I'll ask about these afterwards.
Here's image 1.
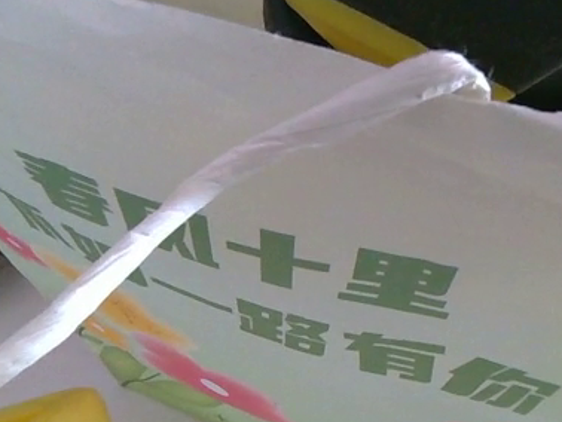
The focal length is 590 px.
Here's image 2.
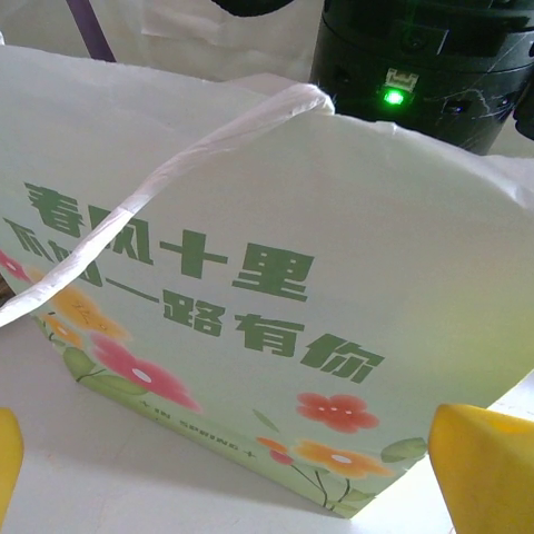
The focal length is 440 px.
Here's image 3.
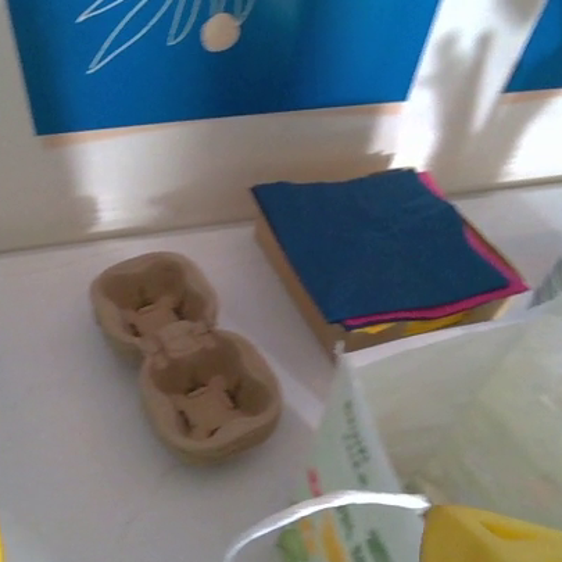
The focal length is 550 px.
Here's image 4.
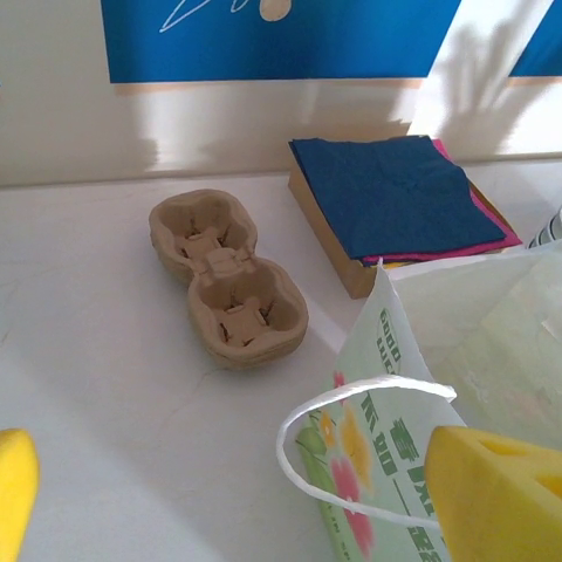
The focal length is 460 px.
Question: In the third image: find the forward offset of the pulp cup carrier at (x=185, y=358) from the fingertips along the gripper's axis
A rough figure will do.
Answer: 34cm

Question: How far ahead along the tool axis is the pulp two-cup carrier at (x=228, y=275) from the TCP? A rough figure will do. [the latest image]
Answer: 35cm

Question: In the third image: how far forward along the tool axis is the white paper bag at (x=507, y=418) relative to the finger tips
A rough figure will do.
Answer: 18cm

